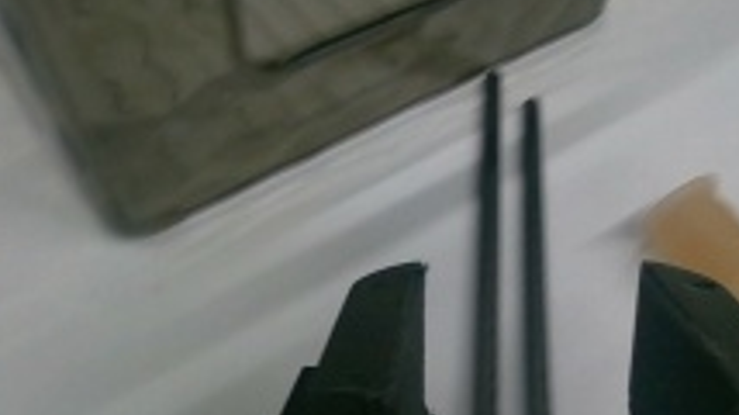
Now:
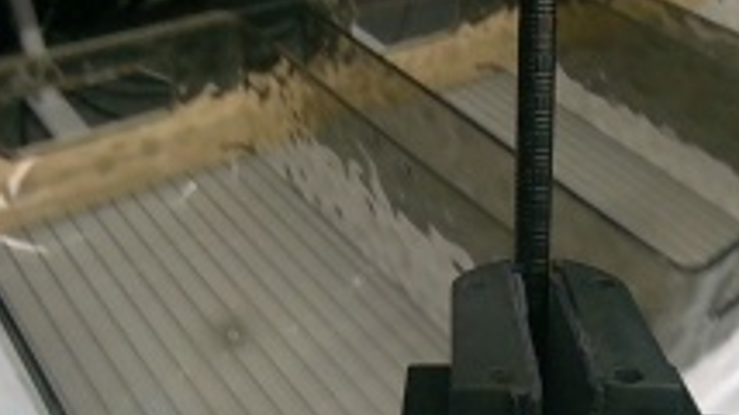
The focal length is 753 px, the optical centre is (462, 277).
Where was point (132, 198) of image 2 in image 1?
out of view
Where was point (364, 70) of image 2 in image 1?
out of view
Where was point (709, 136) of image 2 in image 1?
out of view
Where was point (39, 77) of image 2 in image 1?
out of view
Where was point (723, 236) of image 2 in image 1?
out of view
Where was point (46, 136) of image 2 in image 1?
out of view
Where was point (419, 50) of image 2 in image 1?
out of view
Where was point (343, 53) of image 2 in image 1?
out of view
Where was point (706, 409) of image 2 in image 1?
out of view
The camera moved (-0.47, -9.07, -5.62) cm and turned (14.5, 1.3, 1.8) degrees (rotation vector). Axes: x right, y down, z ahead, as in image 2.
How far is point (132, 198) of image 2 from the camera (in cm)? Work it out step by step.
Match in image 1: out of view, so can't triangulate
Depth by eye ≈ 37.4 cm
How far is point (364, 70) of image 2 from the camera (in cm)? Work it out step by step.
Match in image 1: out of view, so can't triangulate
Depth by eye ≈ 36.4 cm
